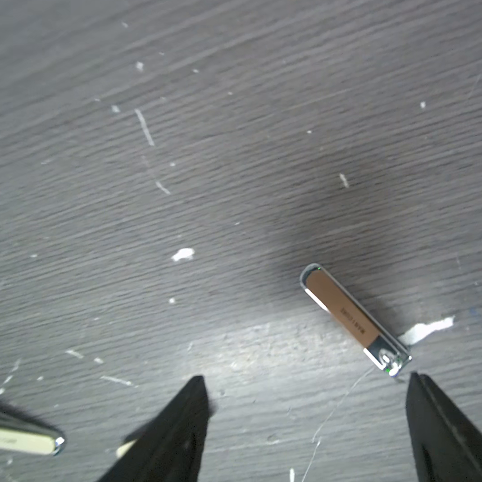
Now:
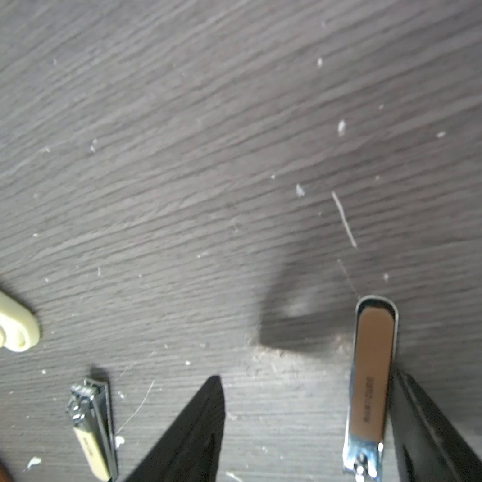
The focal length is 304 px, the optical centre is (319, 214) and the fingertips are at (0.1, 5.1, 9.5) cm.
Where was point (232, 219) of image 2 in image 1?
[69, 132]
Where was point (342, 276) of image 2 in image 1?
[145, 167]
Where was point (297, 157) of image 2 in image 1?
[113, 86]
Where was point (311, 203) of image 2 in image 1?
[123, 117]
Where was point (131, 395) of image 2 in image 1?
out of view
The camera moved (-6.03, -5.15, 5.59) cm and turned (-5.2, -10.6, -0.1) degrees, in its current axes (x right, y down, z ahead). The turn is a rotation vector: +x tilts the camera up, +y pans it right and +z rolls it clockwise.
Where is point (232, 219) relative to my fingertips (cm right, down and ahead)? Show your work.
Same point in image 1: (69, 132)
Lens distortion: small
Without the rotation = (69, 132) rotated by (5.2, 10.6, 0.1) degrees = (147, 113)
Disparity in y = 113 - 219 = -106 px
Pixels from centre = 113 - 214 = -101 px
Depth = (focal length * move down - pixels from centre * move ahead) / disparity = (304 * (-5.15) - (-101) * 5.59) / (-106) = (-1565.6 - (-564.59)) / (-106) = -1001.01 / (-106) = 9.4 cm
Right of the camera = (x - centre x) * depth / focal length = (232 - 319) * 9.4 / 304 = -2.7 cm
Down from the camera = (y - centre y) * depth / focal length = (219 - 214) * 9.4 / 304 = 0.2 cm
From the fingertips = (right, down, depth) - fingertips = (-2.7, 0.2, 9.4) - (0.1, 5.1, 9.5) = (-2.8, -4.9, -0.1) cm
Would the fingertips close on that exact spot? no
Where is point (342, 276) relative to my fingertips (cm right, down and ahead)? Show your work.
Same point in image 1: (145, 167)
Lens distortion: small
Without the rotation = (145, 167) rotated by (5.2, 10.6, 0.1) degrees = (211, 143)
Disparity in y = 143 - 276 = -133 px
Pixels from centre = 143 - 214 = -71 px
Depth = (focal length * move down - pixels from centre * move ahead) / disparity = (304 * (-5.15) - (-71) * 5.59) / (-133) = (-1565.6 - (-396.89)) / (-133) = -1168.71 / (-133) = 8.8 cm
Right of the camera = (x - centre x) * depth / focal length = (342 - 319) * 8.8 / 304 = 0.7 cm
Down from the camera = (y - centre y) * depth / focal length = (276 - 214) * 8.8 / 304 = 1.8 cm
From the fingertips = (right, down, depth) - fingertips = (0.7, 1.8, 8.8) - (0.1, 5.1, 9.5) = (0.6, -3.3, -0.7) cm
Would the fingertips close on that exact spot? no
